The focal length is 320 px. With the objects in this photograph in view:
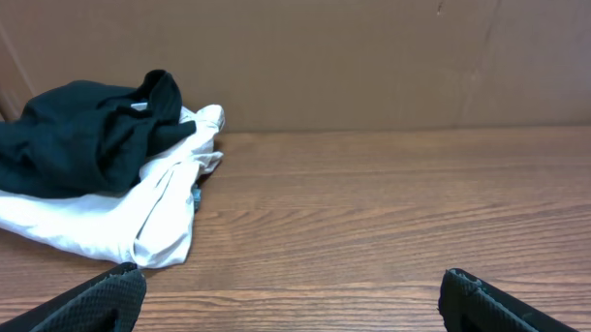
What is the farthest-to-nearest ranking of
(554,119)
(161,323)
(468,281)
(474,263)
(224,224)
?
(554,119) → (224,224) → (474,263) → (161,323) → (468,281)

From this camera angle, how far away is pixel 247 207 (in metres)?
0.408

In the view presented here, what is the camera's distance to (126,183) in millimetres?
334

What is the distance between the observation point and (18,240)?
13.81 inches

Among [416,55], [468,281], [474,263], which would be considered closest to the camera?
[468,281]

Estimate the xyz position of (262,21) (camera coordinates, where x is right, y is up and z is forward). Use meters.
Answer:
(-0.054, 0.232, 0.506)

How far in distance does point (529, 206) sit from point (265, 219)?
34.3 cm

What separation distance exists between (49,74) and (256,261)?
1.677ft

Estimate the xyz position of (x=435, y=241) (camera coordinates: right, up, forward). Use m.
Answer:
(0.157, -0.085, 0.353)

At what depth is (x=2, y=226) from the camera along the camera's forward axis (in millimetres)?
325

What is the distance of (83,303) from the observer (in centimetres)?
6.9

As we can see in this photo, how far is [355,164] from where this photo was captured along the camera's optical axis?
510mm

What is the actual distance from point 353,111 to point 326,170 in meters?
0.168

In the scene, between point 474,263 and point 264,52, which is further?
point 264,52

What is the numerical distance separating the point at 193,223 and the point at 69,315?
32.7cm

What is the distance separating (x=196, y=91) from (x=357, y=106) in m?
0.298

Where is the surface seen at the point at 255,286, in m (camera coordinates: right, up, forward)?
(-0.038, -0.115, 0.298)

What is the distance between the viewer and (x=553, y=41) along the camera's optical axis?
55.1 centimetres

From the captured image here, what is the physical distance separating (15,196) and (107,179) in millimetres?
111

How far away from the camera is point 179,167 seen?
1.274ft

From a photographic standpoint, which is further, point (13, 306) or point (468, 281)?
point (13, 306)

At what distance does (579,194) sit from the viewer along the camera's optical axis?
43.3 cm

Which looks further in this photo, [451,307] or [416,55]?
[416,55]
